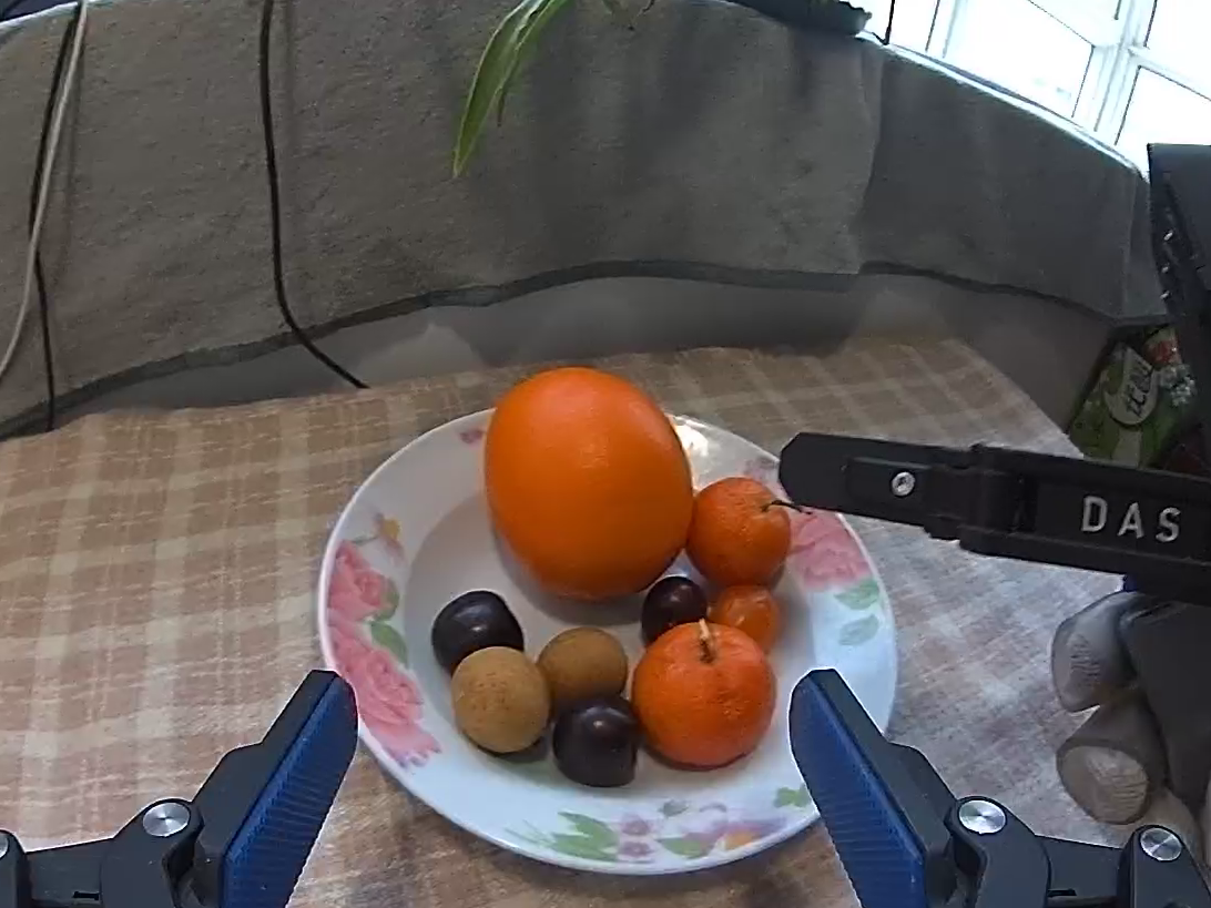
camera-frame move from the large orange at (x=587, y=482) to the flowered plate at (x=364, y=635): 0.063 metres left, 0.043 metres down and 0.014 metres back
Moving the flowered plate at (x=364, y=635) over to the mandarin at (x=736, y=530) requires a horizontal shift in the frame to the right.
